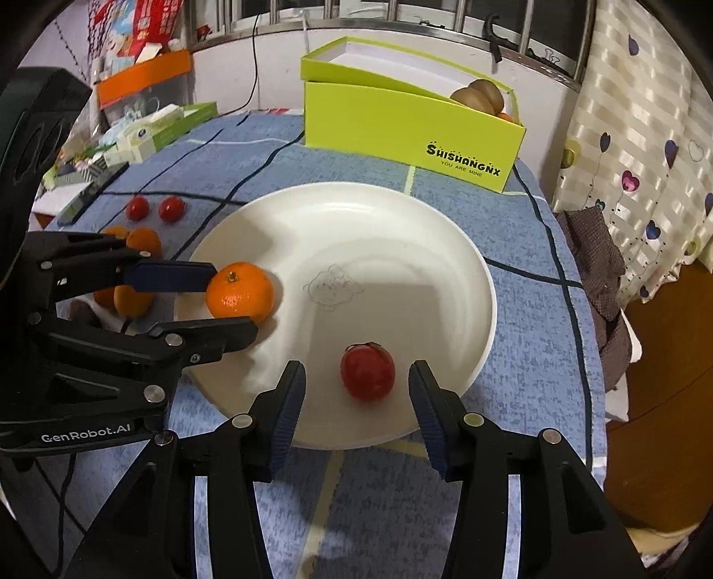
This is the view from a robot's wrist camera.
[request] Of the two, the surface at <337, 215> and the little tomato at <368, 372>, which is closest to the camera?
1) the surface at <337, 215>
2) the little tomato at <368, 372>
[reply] 2) the little tomato at <368, 372>
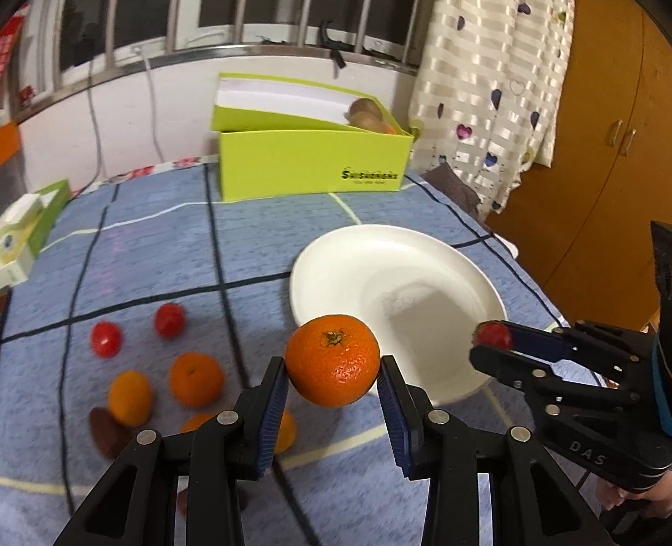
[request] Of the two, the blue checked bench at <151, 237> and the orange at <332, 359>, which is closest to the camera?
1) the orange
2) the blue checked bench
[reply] 1) the orange
